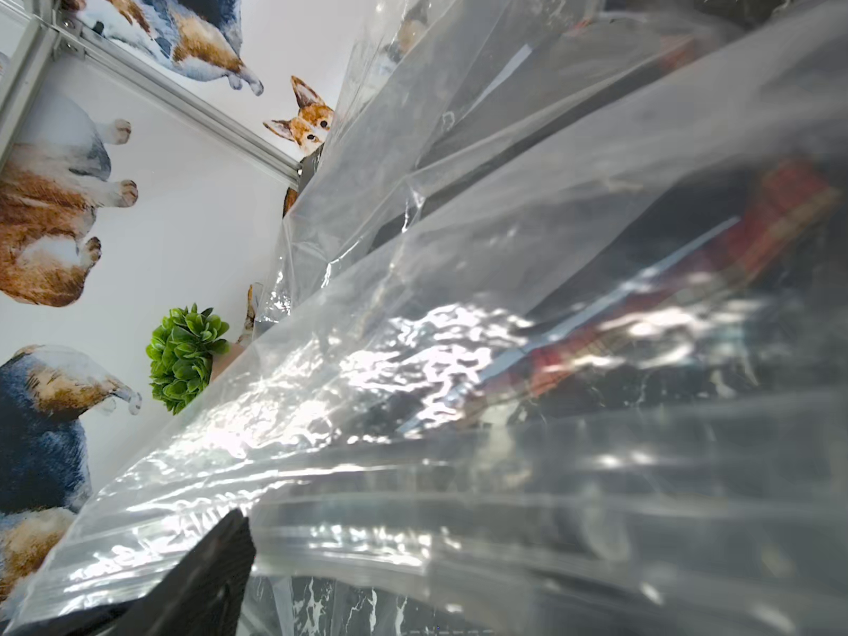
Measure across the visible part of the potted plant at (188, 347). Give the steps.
Physical size ≈ 12.4 cm
Opposite edges: (152, 390), (216, 315)
Size in the image = √((216 − 152)² + (390 − 315)²) = 99 px
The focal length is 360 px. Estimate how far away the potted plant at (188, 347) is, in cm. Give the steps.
Distance = focal length × physical size / size in the image = 360 × 12.4 / 99 = 45.1 cm
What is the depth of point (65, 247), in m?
0.535
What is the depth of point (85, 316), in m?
0.542
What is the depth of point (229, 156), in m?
0.720
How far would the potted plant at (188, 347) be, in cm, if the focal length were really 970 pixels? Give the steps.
Distance = focal length × physical size / size in the image = 970 × 12.4 / 99 = 121.5 cm
